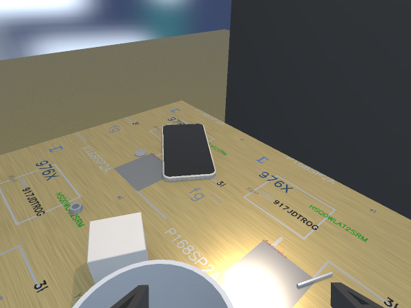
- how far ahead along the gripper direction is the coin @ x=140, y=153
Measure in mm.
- Around 345 mm.
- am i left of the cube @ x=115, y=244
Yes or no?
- No.
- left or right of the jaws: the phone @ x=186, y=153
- Left.
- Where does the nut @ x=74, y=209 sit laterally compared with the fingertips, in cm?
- Left 18.2 cm.
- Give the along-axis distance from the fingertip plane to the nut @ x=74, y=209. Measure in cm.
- Around 22.9 cm.
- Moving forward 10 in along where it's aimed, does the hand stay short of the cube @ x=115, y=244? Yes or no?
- No.
